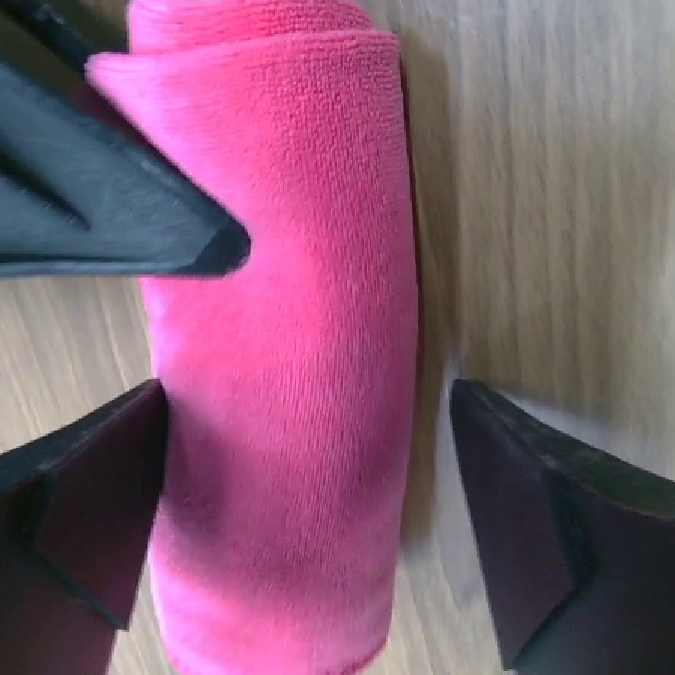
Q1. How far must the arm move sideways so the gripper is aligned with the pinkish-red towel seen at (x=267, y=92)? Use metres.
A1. 0.007 m left.

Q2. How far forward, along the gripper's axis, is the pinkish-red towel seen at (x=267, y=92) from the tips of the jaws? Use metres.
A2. ~0.023 m.

